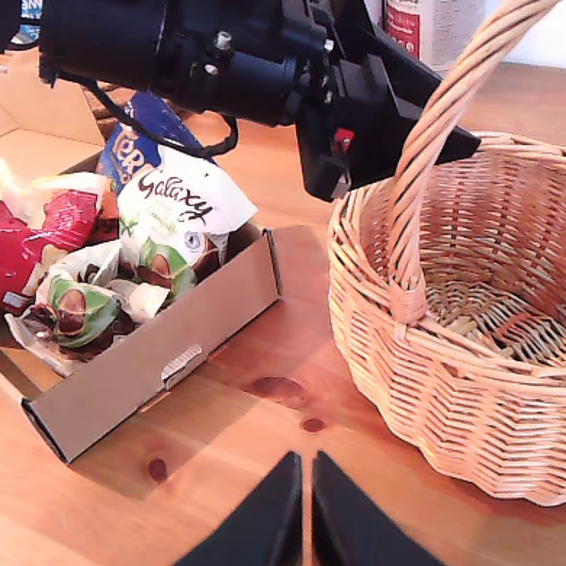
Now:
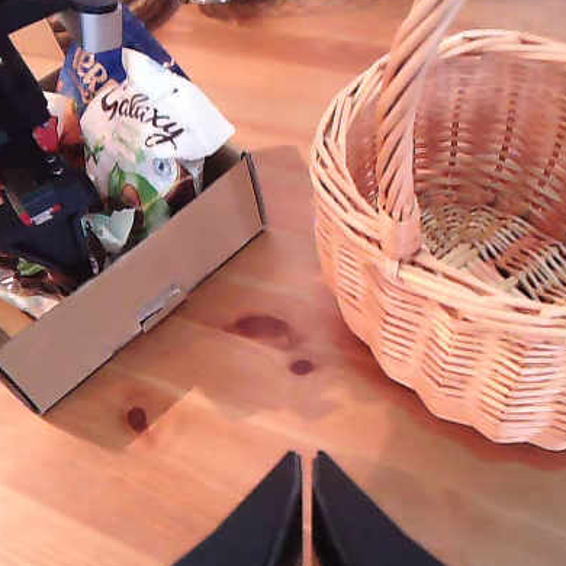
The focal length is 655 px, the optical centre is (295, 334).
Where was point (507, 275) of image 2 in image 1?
[503, 345]
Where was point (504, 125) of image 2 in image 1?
[499, 213]
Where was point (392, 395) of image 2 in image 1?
[397, 453]
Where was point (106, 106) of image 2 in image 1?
[143, 187]
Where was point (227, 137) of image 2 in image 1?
[250, 215]
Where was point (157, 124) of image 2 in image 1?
[189, 202]
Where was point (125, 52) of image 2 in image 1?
[160, 140]
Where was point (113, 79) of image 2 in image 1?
[150, 163]
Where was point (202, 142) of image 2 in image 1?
[228, 220]
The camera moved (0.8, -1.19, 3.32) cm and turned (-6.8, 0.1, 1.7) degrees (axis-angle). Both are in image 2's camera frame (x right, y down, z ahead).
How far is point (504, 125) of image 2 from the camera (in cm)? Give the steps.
Match in image 1: (499, 213)
Lens distortion: small
Without the rotation = (499, 213) rotated by (6.8, -0.1, -1.7) degrees = (499, 124)
Parallax in x = 499 − 504 = -5 px, too small to triangulate
Depth by eye ≈ 38.6 cm
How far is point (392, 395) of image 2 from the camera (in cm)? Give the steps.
Match in image 1: (397, 453)
Lens distortion: small
Without the rotation = (397, 453) rotated by (6.8, -0.1, -1.7) degrees = (397, 371)
Parallax in y = 371 − 395 = -24 px
Pixels from centre = 371 − 334 = 37 px
Depth = (focal length × move down − pixels from centre × move ahead) ÷ parallax = (655 × (-1.19) − 37 × 3.32) ÷ (-24) = (-779.45 − 122.84) ÷ (-24) = -902.29 ÷ (-24) = 37.6 cm
